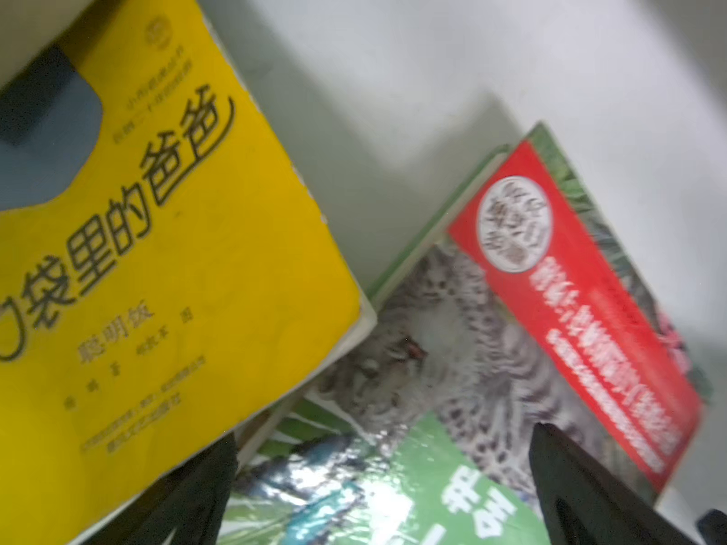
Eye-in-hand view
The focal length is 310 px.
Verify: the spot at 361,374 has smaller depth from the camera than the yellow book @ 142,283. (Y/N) N
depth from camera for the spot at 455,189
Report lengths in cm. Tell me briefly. The spot at 455,189 is at a depth of 14.6 centimeters.
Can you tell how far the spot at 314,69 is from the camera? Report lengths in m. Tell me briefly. The distance from the camera to the spot at 314,69 is 0.127 meters.
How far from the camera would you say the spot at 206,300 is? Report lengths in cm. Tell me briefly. The camera sees the spot at 206,300 at a depth of 8.7 centimeters.
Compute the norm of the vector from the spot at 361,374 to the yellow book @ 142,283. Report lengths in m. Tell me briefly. The distance from the spot at 361,374 to the yellow book @ 142,283 is 0.074 meters.
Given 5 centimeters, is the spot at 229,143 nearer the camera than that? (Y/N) N
